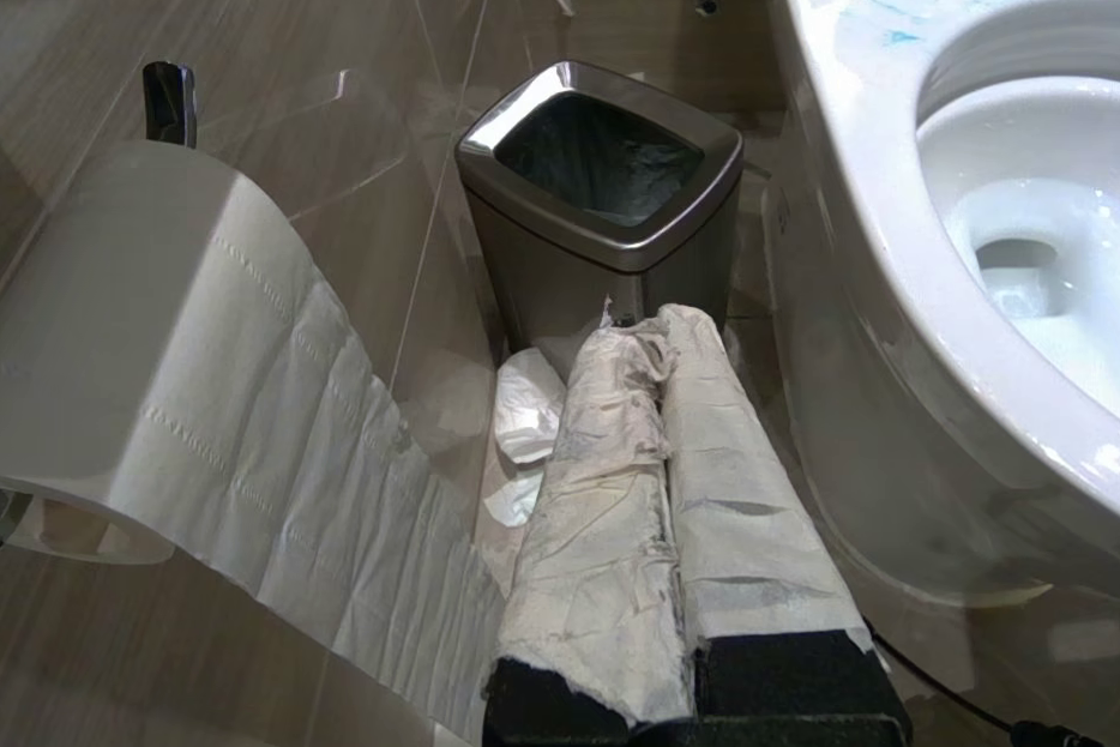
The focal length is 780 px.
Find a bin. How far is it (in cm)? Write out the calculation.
Pixel: (600, 167)
Endpoints: (481, 244), (740, 167)
Apparent span = √((740 − 481)² + (244 − 167)²) = 270 px
True span ≈ 23.9 cm
Depth = focal length × true span / apparent span = 780 × 23.9 / 270 = 69.0 cm
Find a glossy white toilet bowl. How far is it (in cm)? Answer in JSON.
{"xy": [1053, 223], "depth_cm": 61.4}
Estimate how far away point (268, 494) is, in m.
0.232
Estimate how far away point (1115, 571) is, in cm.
36.9
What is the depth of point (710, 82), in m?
1.085
